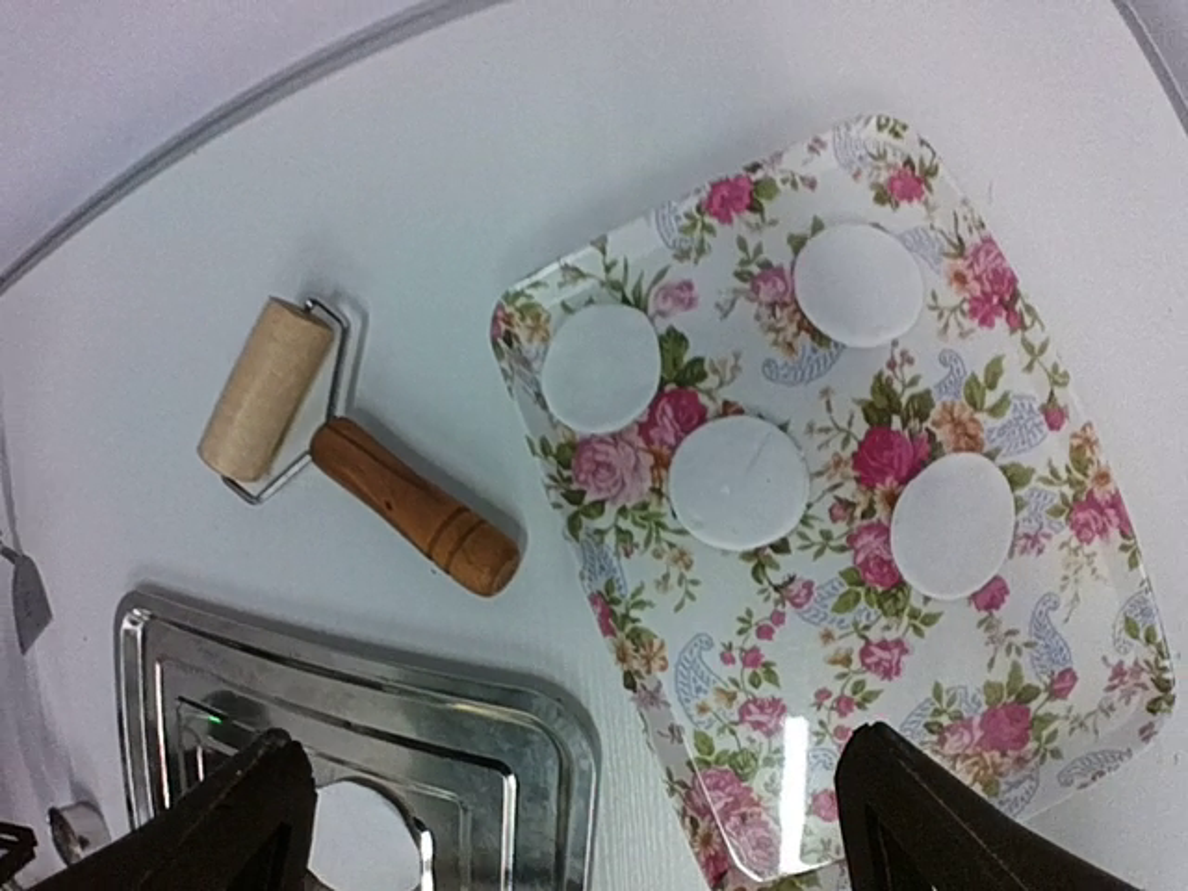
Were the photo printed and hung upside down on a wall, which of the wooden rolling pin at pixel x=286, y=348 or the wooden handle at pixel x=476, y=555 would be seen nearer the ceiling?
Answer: the wooden handle
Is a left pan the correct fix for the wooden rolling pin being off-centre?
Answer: yes
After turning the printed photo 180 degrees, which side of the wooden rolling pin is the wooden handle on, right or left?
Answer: left
